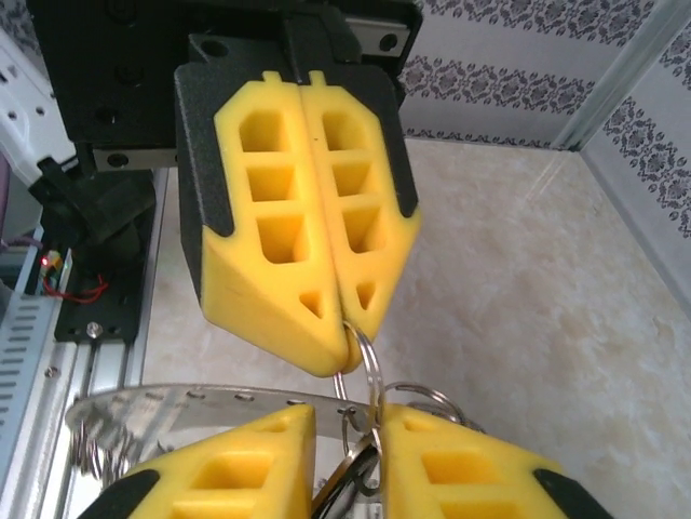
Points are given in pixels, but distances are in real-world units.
The spot at x=414, y=462 and the spot at x=100, y=134 are eleven centimetres apart.
Looking through the camera, the spot at x=100, y=134 is about eleven centimetres away.
Of the spot at x=417, y=62 and the spot at x=414, y=462, the camera is closer to the spot at x=414, y=462.
